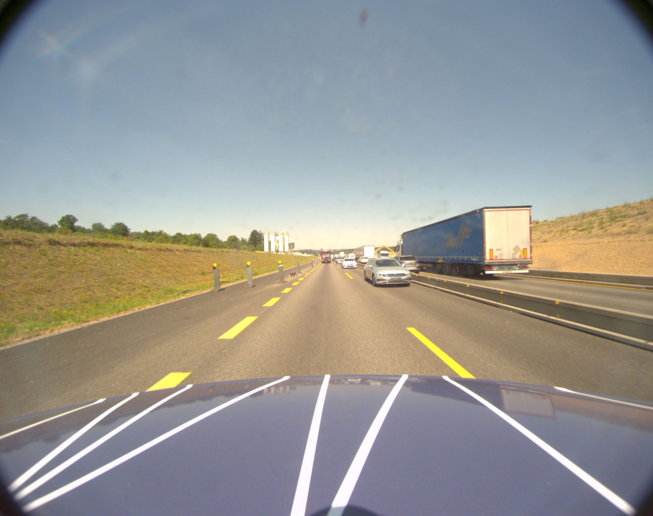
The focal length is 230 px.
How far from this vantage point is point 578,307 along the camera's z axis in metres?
6.73

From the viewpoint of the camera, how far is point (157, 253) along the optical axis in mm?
17818

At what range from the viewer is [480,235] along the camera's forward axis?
12.6 meters

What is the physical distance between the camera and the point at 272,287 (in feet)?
44.3

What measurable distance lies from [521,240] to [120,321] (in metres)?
17.1

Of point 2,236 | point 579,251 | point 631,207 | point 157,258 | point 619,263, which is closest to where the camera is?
point 2,236

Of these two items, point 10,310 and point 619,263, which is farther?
point 619,263

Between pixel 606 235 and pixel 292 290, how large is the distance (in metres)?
48.7

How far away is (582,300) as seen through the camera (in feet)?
25.1

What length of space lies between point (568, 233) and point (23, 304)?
6858 cm

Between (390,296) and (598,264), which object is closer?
(390,296)

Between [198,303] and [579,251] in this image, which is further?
[579,251]

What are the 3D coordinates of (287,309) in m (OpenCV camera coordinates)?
(-1.35, 1.62, 7.66)

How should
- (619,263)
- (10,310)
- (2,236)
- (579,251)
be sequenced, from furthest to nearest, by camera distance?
(579,251) → (619,263) → (2,236) → (10,310)

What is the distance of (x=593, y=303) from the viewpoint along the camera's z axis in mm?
7179

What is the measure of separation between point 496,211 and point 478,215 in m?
1.10

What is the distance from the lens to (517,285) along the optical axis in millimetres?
11359

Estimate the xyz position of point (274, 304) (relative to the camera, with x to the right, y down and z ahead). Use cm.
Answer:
(-198, 161, 847)

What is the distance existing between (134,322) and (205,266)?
1565cm

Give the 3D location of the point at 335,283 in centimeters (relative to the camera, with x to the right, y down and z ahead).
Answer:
(50, 144, 1456)

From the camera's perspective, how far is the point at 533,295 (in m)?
8.66

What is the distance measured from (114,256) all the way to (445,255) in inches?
843

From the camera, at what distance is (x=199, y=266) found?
20384 mm
